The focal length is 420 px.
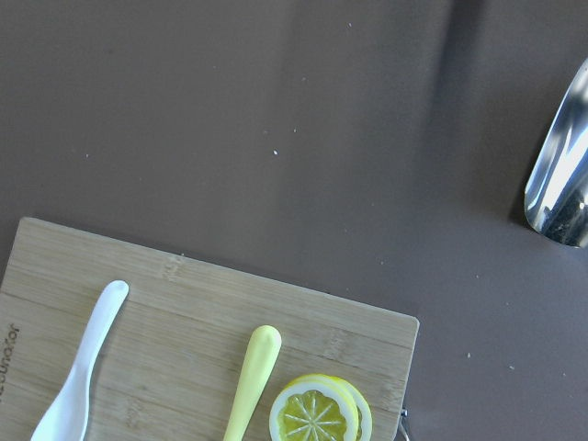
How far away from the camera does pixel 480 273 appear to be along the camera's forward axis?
0.305 meters

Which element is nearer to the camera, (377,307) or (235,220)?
(377,307)

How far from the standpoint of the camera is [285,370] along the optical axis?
302 millimetres

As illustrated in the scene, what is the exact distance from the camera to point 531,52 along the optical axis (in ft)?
1.034

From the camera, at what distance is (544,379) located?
0.954ft

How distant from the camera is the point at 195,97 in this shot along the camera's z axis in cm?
35.7

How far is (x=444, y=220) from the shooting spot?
0.313 m

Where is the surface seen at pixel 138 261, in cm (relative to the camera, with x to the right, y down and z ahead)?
(-12.2, 3.3, 33.1)

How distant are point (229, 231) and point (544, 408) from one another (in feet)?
0.845

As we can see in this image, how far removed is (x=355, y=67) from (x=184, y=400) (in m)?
0.285

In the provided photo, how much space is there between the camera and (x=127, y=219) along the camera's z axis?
1.166 ft

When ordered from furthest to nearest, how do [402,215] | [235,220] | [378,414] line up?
[235,220], [402,215], [378,414]

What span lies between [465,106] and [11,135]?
390mm

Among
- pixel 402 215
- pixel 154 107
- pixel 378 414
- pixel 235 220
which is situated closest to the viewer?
pixel 378 414

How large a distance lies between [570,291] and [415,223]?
0.373 feet

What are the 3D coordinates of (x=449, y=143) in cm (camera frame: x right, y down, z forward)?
(11.6, -5.6, 31.8)

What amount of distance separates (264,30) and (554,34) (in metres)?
0.222

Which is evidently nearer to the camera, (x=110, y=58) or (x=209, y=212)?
(x=209, y=212)

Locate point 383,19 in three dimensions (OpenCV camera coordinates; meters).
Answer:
(0.070, -0.158, 0.337)

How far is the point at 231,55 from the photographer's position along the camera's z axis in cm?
35.5

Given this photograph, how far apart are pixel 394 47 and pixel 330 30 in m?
0.054

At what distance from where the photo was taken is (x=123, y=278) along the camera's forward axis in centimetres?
33.2

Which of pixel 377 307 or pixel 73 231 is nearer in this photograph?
pixel 377 307
